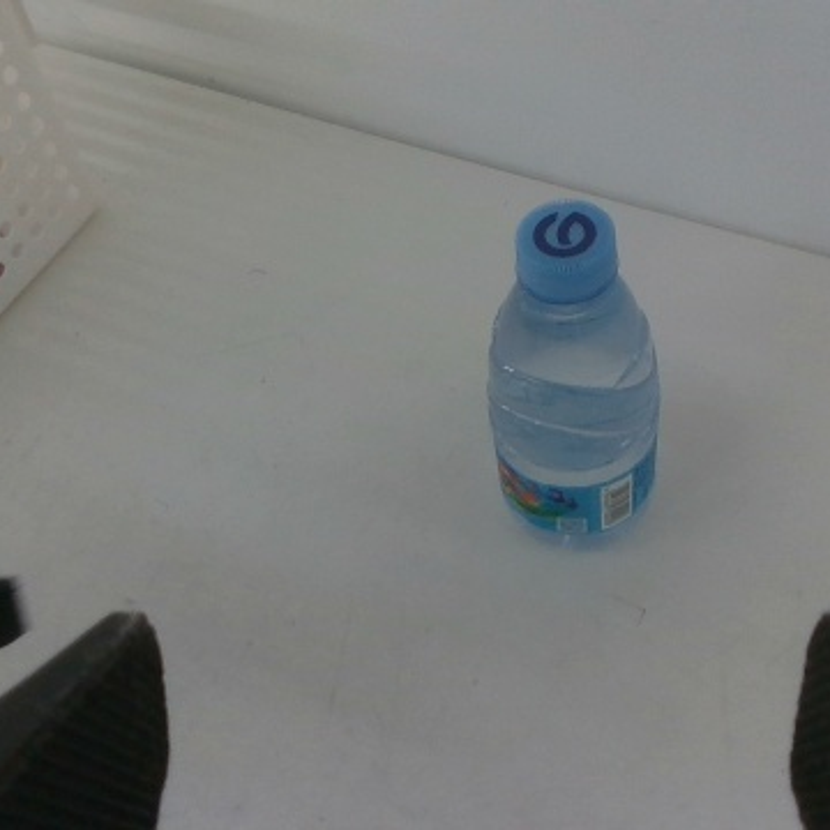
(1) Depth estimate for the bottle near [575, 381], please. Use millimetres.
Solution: 348 mm, roughly.
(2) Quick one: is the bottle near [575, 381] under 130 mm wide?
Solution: yes
